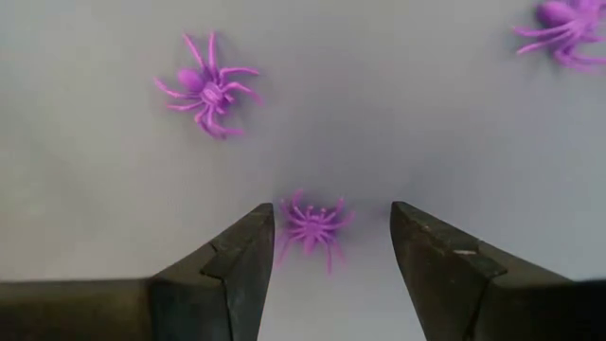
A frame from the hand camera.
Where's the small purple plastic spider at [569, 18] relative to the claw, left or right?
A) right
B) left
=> A) right
